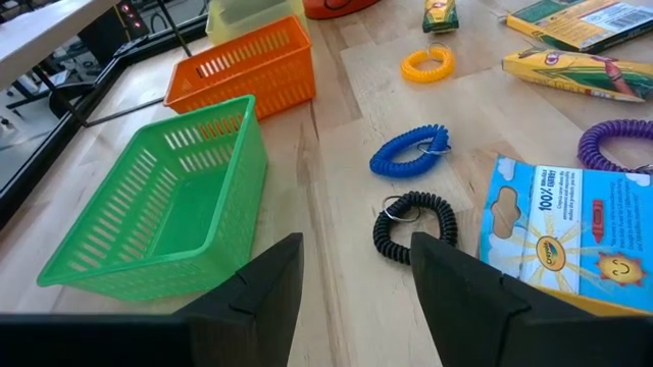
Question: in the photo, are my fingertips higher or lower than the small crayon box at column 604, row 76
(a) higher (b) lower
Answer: b

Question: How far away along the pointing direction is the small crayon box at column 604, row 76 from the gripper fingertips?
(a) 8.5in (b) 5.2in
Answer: b

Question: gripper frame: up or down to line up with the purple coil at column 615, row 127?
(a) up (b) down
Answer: a

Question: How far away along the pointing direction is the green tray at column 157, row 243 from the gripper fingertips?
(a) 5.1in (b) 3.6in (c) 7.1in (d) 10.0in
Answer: a

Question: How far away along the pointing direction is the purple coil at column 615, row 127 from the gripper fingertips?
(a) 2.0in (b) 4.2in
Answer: b

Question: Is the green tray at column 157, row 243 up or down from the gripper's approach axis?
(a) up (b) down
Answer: b

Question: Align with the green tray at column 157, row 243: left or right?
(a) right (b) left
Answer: b

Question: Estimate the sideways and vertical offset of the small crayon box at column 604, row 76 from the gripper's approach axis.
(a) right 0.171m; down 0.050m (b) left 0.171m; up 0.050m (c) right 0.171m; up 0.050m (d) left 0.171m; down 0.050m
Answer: c

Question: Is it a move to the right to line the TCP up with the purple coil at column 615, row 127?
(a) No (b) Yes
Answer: b

